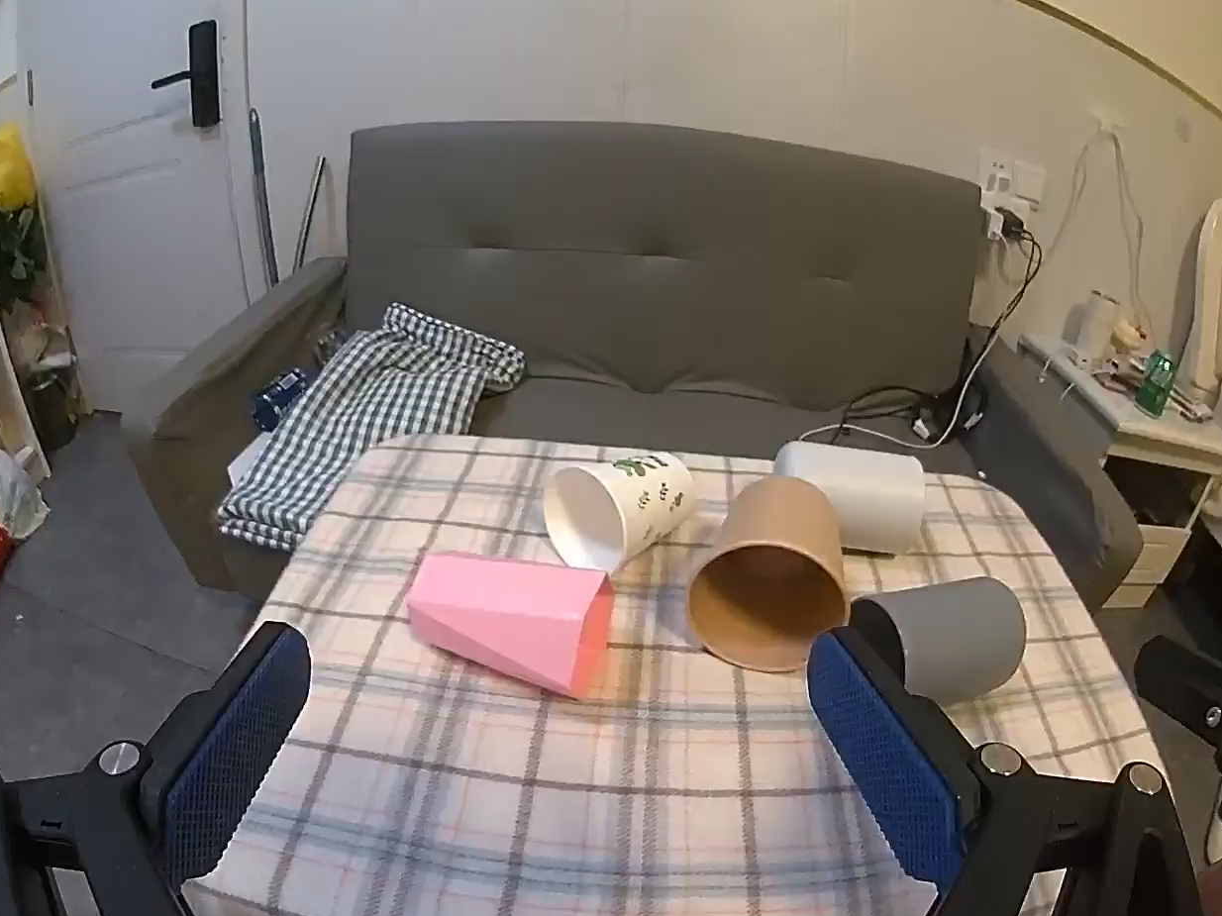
The longest measurement of the white cup at <604, 513> is around 98 millimetres.
From the image, the width of the white cup at <604, 513> is estimated at 59 millimetres.
The camera sees the brown cup at <768, 584> at a depth of 365 millimetres.
From the brown cup at <768, 584> to the white cup at <604, 513> it is 117 millimetres.
